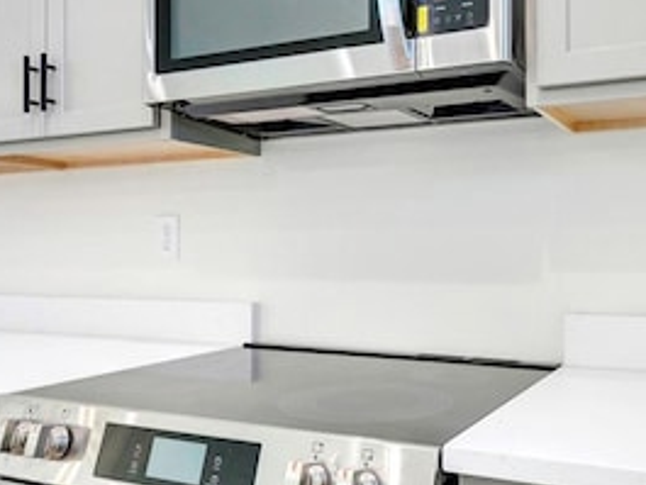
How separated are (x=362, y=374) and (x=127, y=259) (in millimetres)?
903

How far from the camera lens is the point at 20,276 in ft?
7.65

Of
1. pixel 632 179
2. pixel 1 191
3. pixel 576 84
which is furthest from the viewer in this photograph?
pixel 1 191

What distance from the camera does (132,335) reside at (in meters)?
2.04

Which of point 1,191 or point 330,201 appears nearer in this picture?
point 330,201

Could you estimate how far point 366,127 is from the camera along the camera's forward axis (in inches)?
66.7

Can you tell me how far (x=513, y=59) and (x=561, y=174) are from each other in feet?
1.21

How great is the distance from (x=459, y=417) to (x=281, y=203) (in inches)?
35.0

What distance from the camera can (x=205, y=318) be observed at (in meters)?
1.92

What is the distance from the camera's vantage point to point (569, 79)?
115cm

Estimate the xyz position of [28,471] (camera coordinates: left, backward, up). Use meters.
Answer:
(0.46, -1.28, -0.36)

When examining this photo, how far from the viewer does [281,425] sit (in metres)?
1.09

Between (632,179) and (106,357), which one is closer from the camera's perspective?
(632,179)

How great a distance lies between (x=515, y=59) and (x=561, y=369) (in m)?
0.60

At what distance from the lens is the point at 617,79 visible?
1111 millimetres

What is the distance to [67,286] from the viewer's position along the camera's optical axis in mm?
2228

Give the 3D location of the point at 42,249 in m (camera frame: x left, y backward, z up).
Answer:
(0.78, -2.29, -0.02)

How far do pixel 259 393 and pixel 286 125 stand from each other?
663 mm

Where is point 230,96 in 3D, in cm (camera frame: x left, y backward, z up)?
(17, -147, 28)

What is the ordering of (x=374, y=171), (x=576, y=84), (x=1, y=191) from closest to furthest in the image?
(x=576, y=84) → (x=374, y=171) → (x=1, y=191)

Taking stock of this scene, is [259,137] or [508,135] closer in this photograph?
[508,135]

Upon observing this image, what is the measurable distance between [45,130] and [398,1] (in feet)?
3.07

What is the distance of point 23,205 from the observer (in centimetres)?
233
